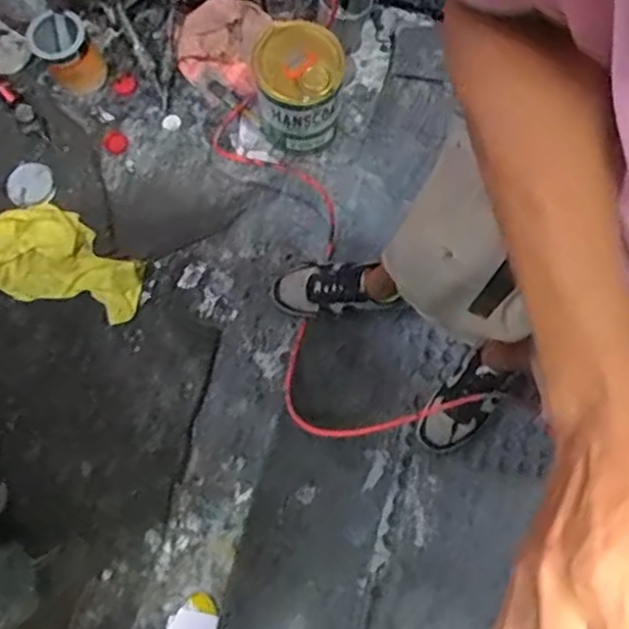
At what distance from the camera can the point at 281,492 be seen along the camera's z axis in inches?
48.87

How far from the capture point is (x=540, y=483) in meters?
1.20

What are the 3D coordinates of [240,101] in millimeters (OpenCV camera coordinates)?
(-153, -445, 1431)

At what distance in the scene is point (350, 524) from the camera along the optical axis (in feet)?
4.00

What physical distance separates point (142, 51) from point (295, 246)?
1.695 feet

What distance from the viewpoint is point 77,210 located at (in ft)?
4.49

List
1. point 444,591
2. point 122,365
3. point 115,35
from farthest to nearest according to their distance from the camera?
point 115,35
point 122,365
point 444,591

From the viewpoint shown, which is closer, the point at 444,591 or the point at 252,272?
the point at 444,591

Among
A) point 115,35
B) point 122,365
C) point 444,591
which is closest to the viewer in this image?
point 444,591

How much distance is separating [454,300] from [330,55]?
24.21 inches

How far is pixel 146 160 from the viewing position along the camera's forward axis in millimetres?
1385

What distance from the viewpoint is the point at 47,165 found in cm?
140.7

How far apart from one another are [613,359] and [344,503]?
97.1cm

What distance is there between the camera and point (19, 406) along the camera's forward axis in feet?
4.20

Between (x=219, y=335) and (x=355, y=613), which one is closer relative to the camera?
(x=355, y=613)

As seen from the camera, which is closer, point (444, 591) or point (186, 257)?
point (444, 591)

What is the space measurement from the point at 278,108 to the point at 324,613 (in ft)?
2.92

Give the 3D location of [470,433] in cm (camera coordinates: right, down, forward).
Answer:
(28.0, 21.3, 121.4)

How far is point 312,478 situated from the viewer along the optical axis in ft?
4.08

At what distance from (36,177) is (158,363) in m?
0.46

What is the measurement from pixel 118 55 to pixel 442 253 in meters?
1.00

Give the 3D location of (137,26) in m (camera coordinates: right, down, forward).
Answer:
(-0.372, -0.609, 1.457)

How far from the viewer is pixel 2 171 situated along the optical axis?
1397 millimetres
